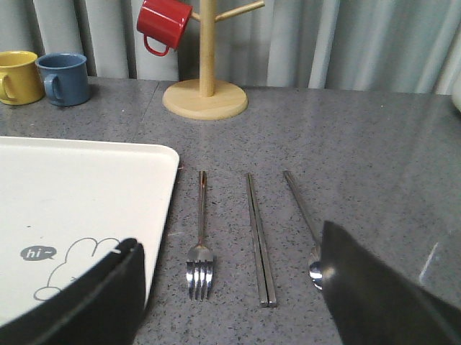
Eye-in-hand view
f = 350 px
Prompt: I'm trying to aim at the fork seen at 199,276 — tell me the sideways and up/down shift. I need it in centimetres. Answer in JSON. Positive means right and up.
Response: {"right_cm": -3.1, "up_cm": -13.7}

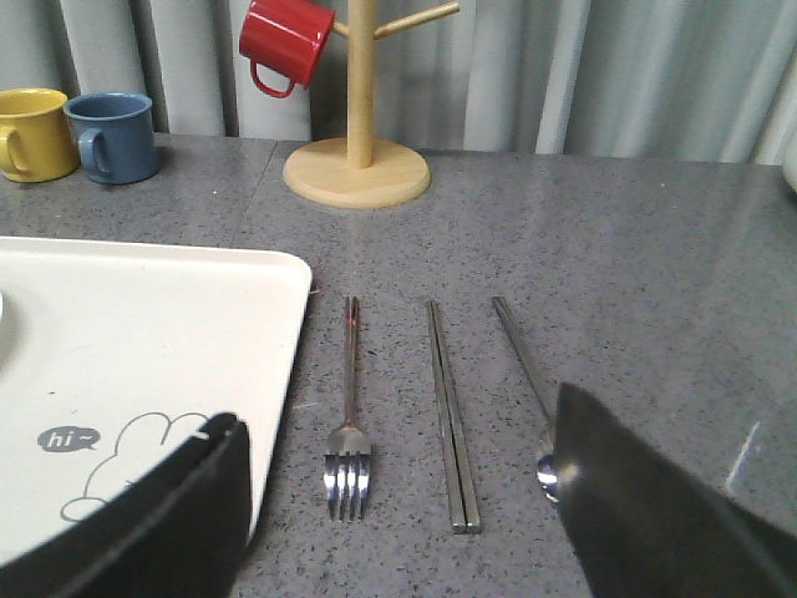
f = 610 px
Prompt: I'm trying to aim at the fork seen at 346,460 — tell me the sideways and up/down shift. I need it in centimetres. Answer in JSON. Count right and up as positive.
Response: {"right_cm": -3.0, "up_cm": -13.2}

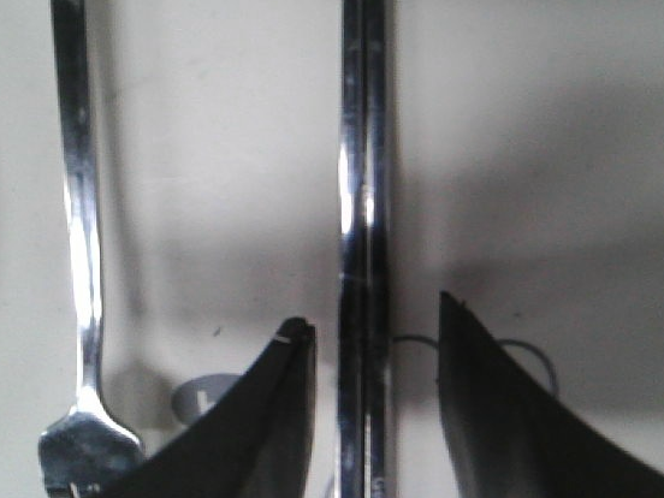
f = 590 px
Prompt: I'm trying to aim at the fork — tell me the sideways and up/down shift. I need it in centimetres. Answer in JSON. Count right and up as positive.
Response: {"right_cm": -6.3, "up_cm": -2.4}

